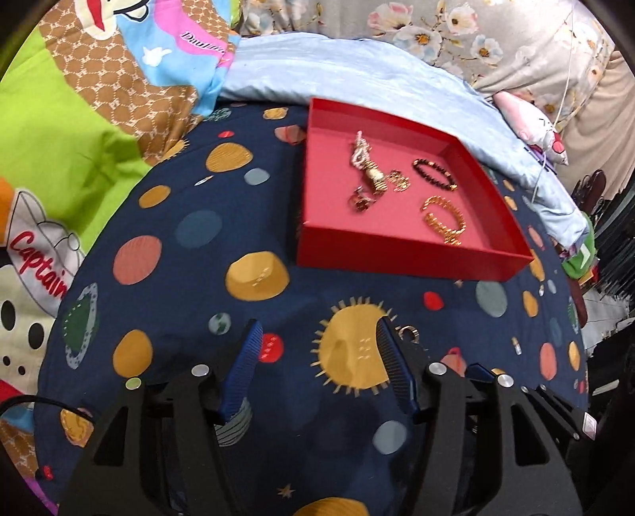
point column 394, row 266 distance to camera = 186 mm
direct distance point column 298, row 216–point column 140, row 197 = 169 mm
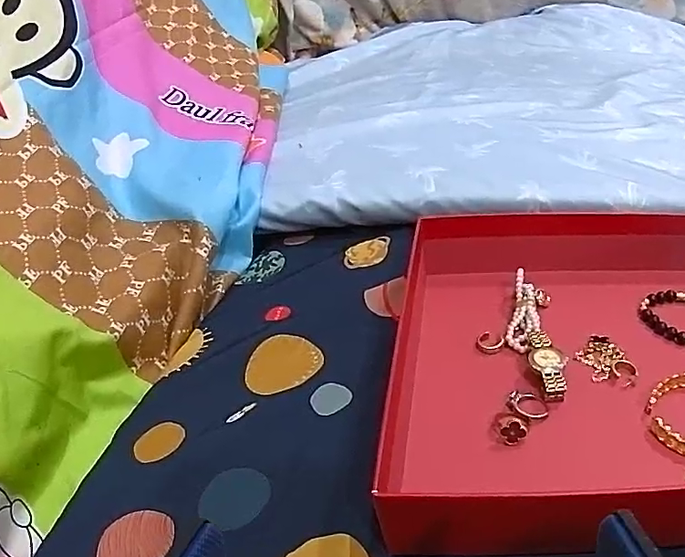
point column 116, row 394 distance to camera = 366 mm
direct distance point column 656, row 165–point column 505, row 68 = 424 mm
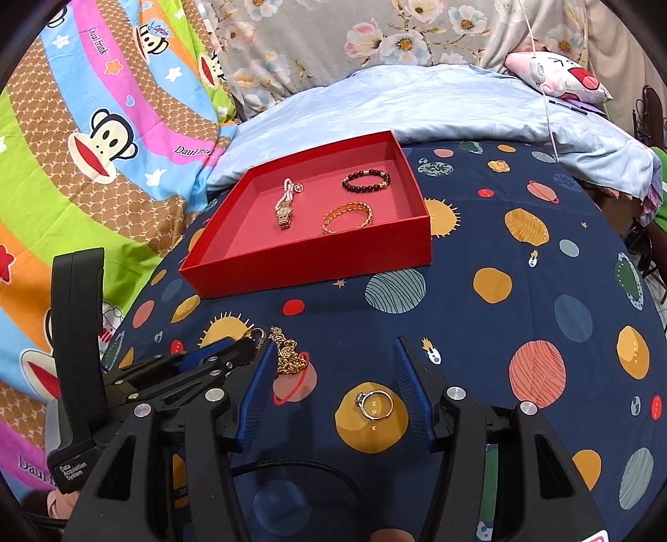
point column 403, row 243 distance to camera = 190 mm
direct distance point column 452, row 157–point column 352, row 70 = 928 mm
